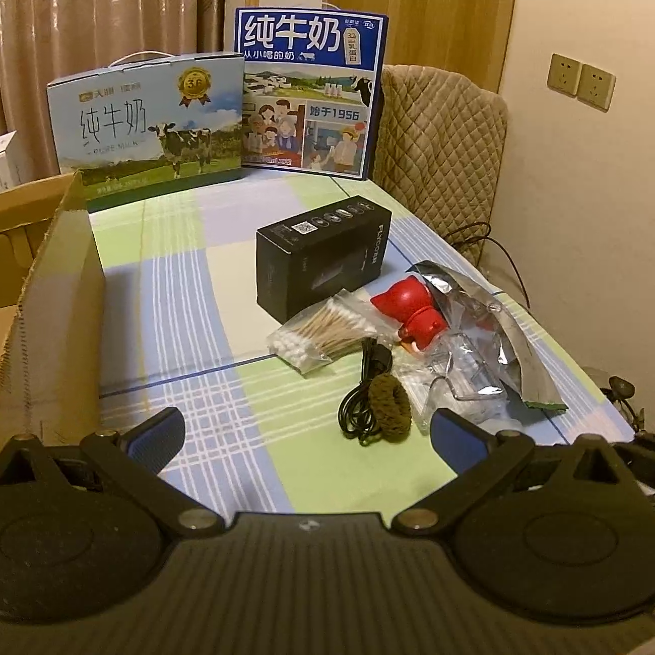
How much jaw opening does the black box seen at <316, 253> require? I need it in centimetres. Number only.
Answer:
7.8
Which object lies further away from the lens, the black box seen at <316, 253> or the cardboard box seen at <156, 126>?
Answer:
cardboard box
